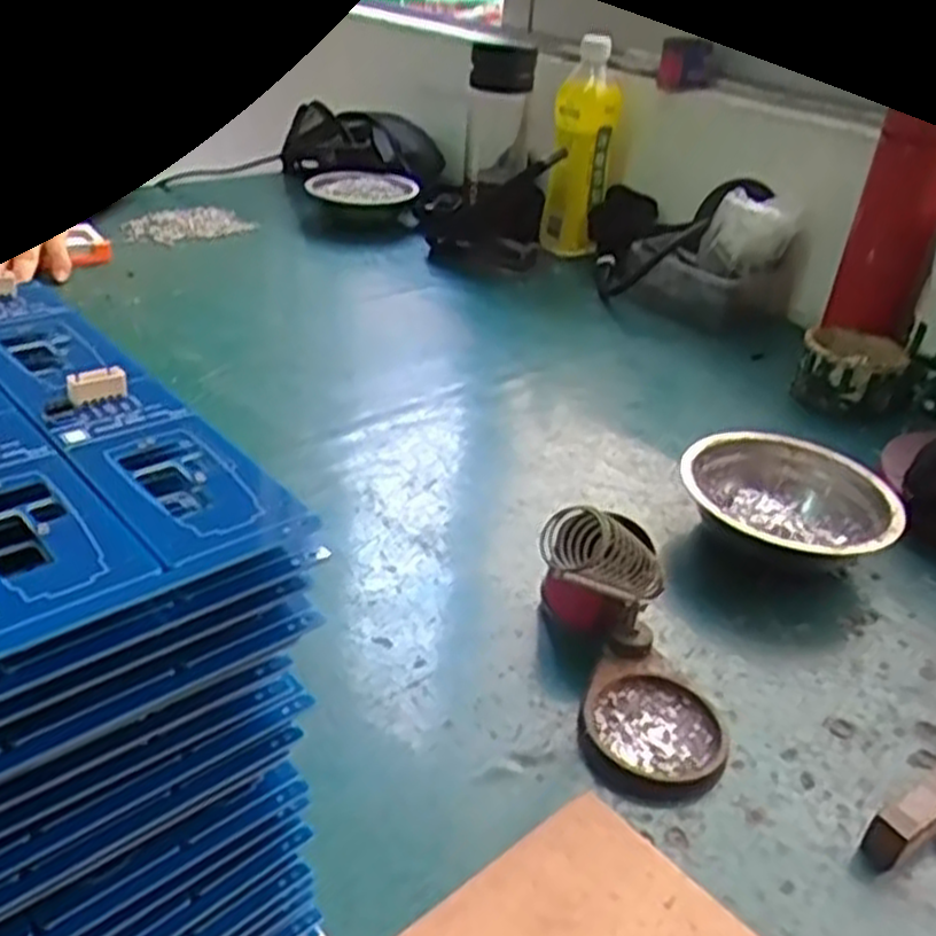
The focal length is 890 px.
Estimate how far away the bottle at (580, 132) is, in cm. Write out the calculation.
Edges: (597, 33), (564, 257)
True span ≈ 24.0 cm
Span in pixels = sqrt((597 - 564)^2 + (257 - 33)^2) = 226 px
Distance from the camera = focal length * true span / span in pixels = 890 * 24.0 / 226 = 94.5 cm
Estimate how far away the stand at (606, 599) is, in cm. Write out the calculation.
Edges: (562, 508), (678, 800)
True span ≈ 14.3 cm
Span in pixels = sqrt((678 - 562)^2 + (800 - 508)^2) = 314 px
Distance from the camera = focal length * true span / span in pixels = 890 * 14.3 / 314 = 40.5 cm
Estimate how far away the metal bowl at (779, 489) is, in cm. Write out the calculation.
Edges: (679, 475), (906, 519)
True span ≈ 14.1 cm
Span in pixels = sqrt((906 - 679)^2 + (519 - 475)^2) = 231 px
Distance from the camera = focal length * true span / span in pixels = 890 * 14.1 / 231 = 54.3 cm
